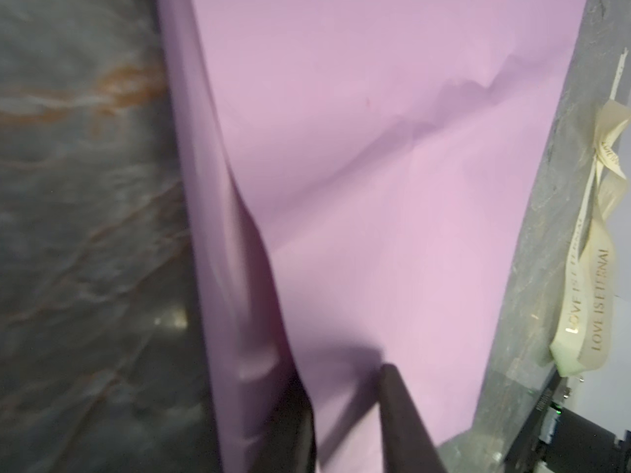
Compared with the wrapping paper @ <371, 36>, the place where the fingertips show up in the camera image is lower.
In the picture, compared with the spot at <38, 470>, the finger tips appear higher.
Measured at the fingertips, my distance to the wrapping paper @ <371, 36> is 9 centimeters.
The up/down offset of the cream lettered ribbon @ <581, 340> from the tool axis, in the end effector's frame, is 18 centimeters down.
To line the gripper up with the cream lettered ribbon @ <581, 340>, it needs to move 24 centimeters right.
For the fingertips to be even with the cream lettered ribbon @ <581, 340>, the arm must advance 17 centimeters.
